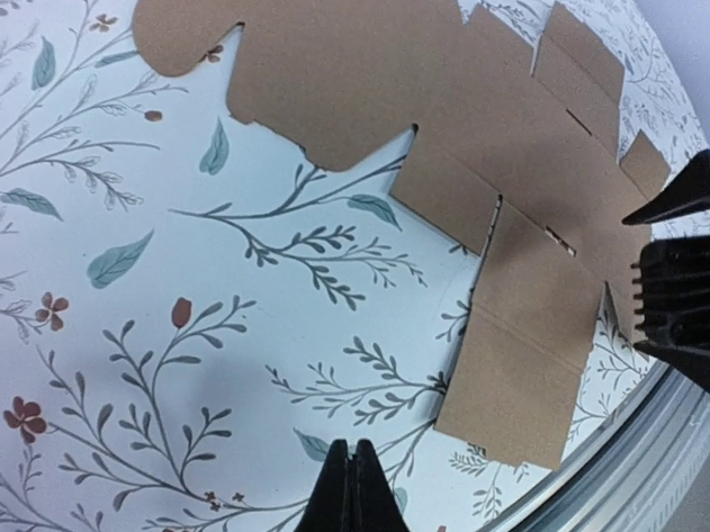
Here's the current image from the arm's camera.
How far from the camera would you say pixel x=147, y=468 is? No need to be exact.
It's about 118 mm away.
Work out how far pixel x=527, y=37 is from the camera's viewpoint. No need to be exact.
It's 238 mm away.
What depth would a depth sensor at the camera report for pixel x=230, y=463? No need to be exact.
Maybe 130 mm.
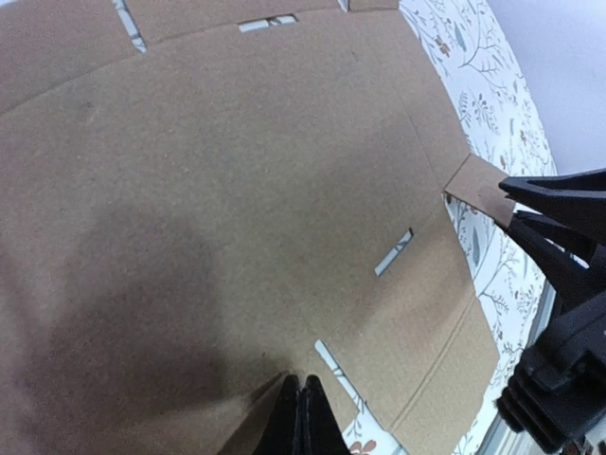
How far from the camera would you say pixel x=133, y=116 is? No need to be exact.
It's about 79 mm away.
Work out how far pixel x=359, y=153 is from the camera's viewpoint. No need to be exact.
It's 126 mm away.
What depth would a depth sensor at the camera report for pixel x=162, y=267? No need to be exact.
Maybe 79 mm.
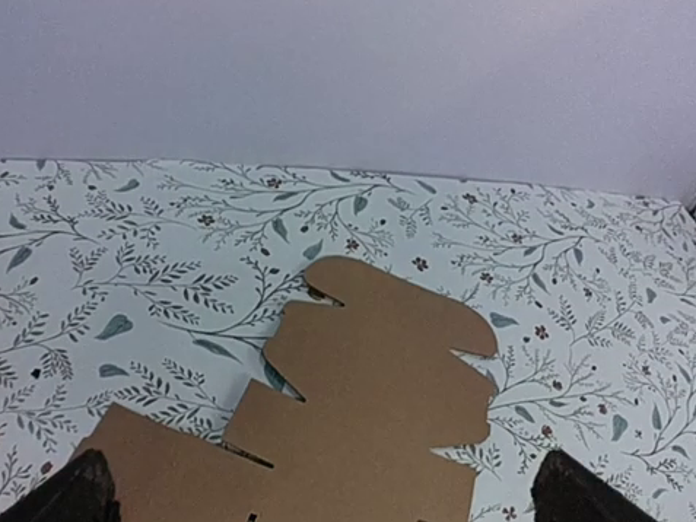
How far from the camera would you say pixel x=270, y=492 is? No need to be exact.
It's about 301 mm away.
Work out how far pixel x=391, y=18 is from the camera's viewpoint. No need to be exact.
It's 430 mm away.
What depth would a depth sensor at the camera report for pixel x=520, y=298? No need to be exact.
Maybe 497 mm.
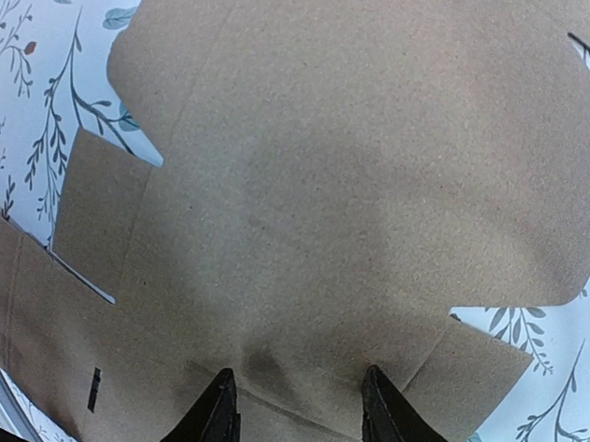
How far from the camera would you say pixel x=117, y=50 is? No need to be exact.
It's about 96 mm away.
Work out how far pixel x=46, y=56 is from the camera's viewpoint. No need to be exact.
It's 103 mm away.
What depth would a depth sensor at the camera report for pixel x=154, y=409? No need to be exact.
Maybe 114 mm.
